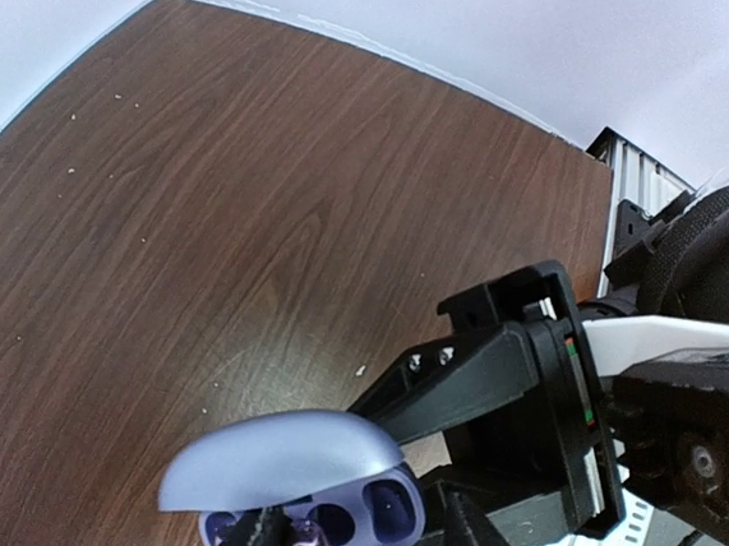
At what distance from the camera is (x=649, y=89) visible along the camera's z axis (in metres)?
0.43

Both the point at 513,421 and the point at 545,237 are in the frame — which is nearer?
the point at 513,421

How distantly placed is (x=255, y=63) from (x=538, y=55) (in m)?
0.35

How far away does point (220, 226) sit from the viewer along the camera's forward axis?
1.203 ft

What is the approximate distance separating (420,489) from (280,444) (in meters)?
0.04

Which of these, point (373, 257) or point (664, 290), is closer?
point (664, 290)

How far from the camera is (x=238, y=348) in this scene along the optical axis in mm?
323

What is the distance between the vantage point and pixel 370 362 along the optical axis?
33.3 cm

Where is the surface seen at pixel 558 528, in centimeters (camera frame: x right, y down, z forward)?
(6.0, 7.7, 10.6)

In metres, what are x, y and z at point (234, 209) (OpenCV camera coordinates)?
(-0.118, -0.058, 0.376)

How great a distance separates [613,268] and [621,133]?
1.302 feet

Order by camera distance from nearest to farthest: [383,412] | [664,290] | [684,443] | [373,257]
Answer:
[684,443] → [383,412] → [664,290] → [373,257]

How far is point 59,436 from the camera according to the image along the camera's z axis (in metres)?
0.27

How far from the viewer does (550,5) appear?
40.7 centimetres

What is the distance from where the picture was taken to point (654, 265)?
0.500 ft

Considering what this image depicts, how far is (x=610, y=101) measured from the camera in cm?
47.1

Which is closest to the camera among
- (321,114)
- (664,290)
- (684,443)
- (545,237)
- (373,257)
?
(684,443)

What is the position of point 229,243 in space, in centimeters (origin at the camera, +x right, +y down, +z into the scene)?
(-11.7, -2.7, 36.1)

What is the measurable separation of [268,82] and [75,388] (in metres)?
0.38

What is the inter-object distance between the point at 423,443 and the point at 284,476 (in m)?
0.25

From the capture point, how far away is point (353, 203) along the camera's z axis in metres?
0.39

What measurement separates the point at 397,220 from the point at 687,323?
31.4cm

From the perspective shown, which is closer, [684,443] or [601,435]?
[684,443]
